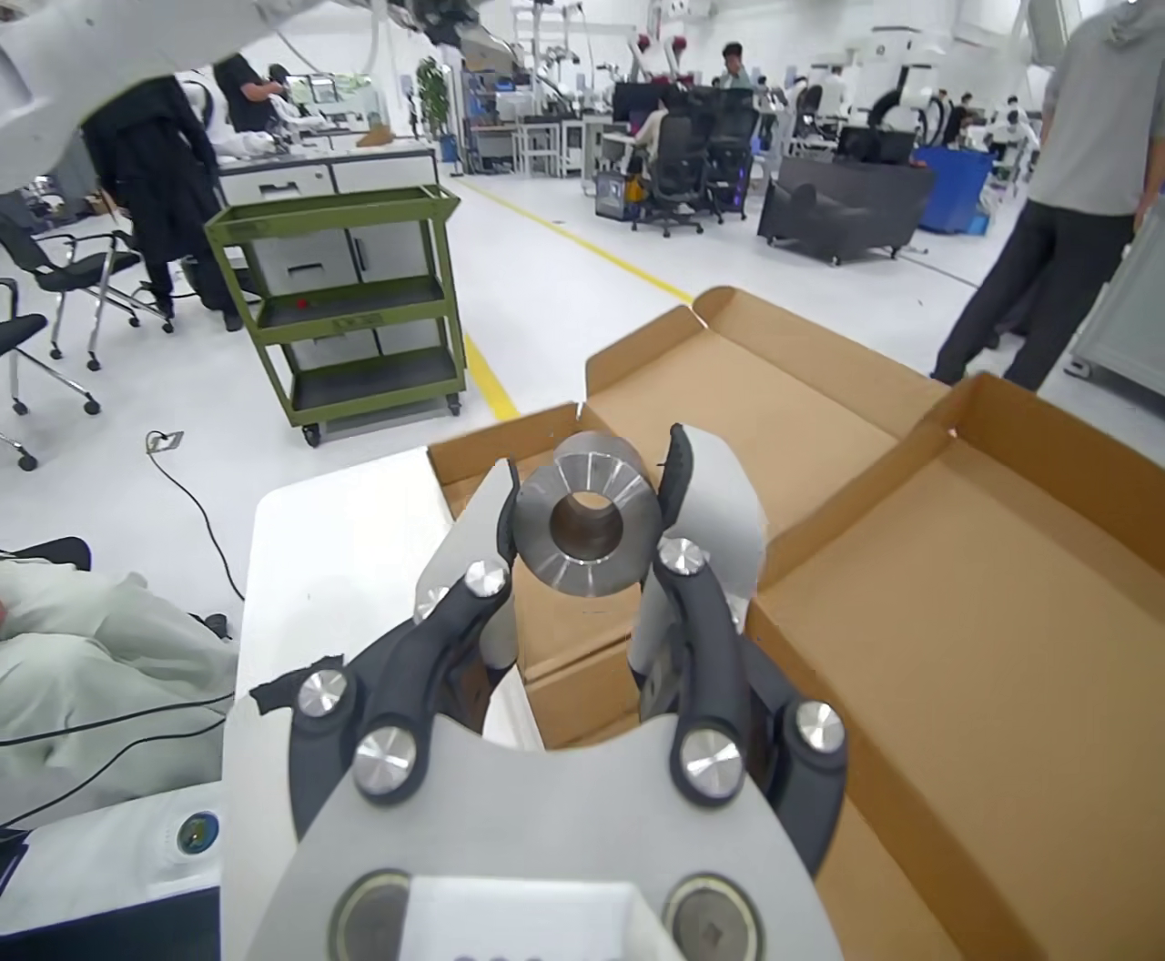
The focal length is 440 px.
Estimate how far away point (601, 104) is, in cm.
485.2
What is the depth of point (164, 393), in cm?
191.4
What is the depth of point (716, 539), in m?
0.10
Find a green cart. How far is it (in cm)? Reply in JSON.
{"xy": [366, 385], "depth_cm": 165.9}
